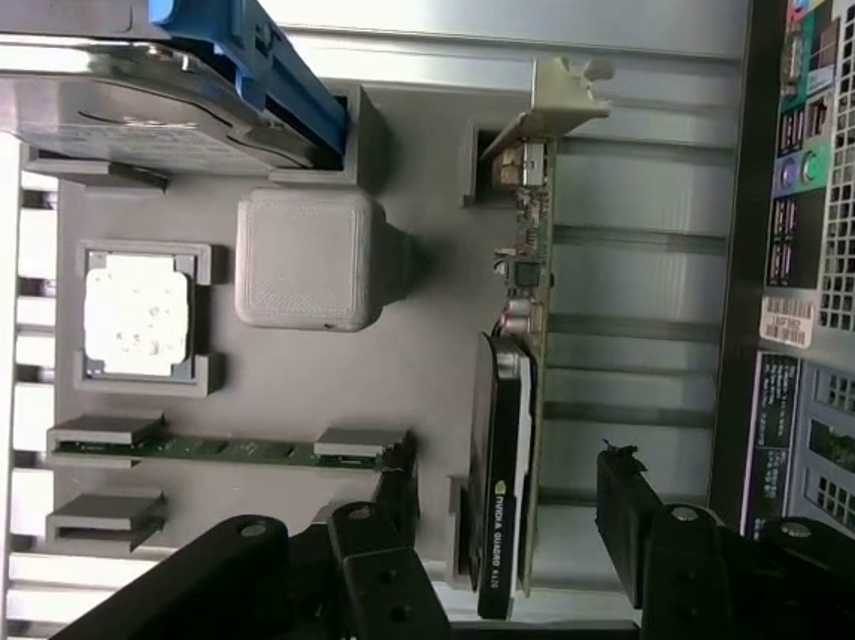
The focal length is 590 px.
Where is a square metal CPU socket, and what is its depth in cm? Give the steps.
Pixel: (143, 288)
Edge pixels: (146, 393), (151, 242)
Size in pixels = √((151 − 146)² + (393 − 242)²) = 151 px
Physical size ≈ 6.4 cm
Depth = focal length × physical size / size in pixels = 590 × 6.4 / 151 = 25.0 cm
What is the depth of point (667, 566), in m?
0.09
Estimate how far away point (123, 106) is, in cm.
13.8
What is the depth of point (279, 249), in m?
0.12
